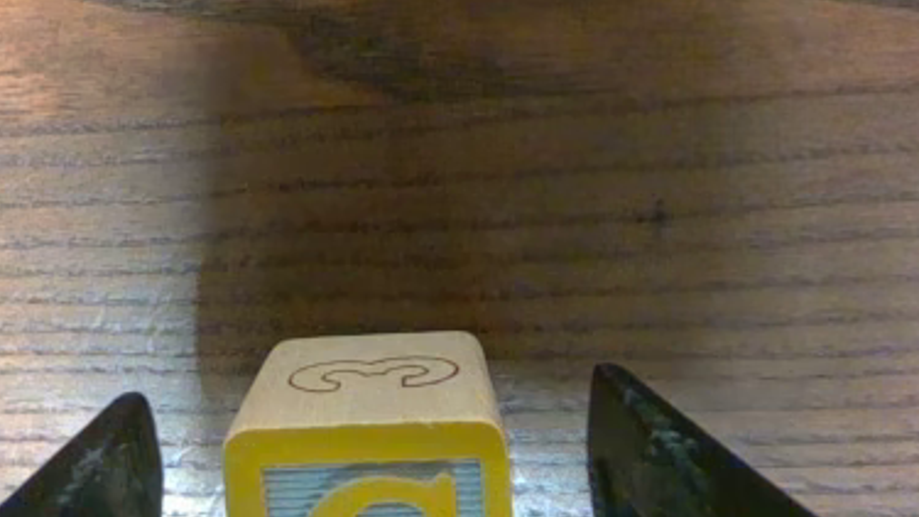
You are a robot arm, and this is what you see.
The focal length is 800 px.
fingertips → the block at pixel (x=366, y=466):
16 millimeters
